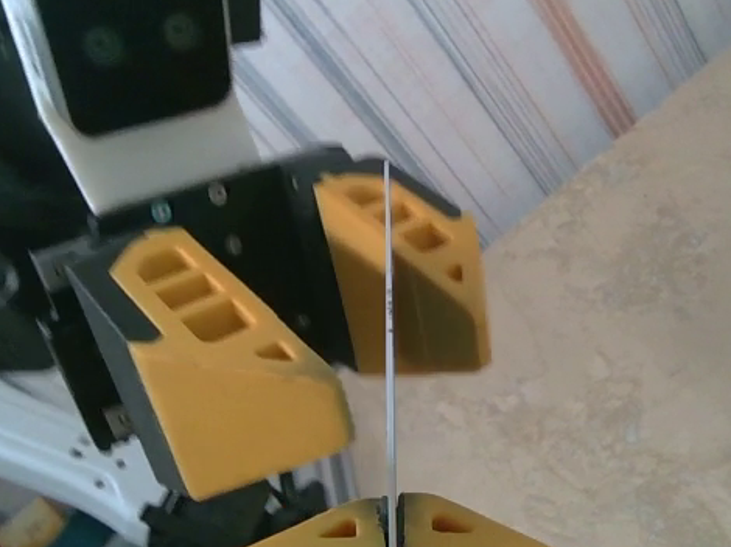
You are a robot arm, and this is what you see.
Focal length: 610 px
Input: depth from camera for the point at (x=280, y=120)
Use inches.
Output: 26.5
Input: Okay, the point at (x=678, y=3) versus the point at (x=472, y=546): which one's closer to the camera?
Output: point at (x=472, y=546)
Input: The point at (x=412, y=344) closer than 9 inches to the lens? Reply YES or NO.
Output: YES.
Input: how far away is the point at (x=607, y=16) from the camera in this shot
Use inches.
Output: 26.8
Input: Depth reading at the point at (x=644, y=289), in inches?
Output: 18.7
